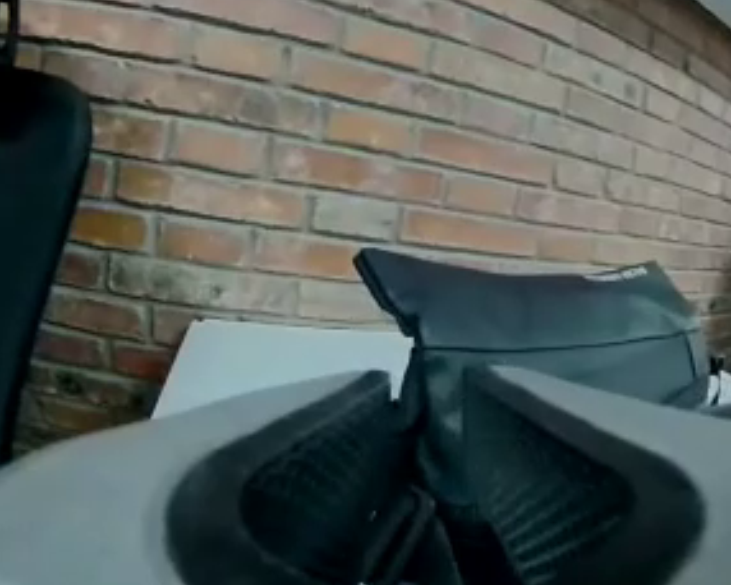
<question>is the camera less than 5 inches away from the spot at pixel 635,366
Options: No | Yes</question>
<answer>No</answer>
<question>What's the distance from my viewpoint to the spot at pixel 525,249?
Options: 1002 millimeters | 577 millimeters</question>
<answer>577 millimeters</answer>
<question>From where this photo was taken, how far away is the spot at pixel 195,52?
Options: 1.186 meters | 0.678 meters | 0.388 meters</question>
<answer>0.388 meters</answer>
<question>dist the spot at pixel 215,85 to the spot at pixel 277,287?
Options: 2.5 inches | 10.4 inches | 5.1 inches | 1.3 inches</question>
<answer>10.4 inches</answer>
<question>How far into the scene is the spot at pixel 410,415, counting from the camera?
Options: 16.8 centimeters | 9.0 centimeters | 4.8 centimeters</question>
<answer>16.8 centimeters</answer>
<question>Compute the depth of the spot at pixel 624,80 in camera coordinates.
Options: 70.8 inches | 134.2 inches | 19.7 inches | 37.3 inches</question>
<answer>19.7 inches</answer>
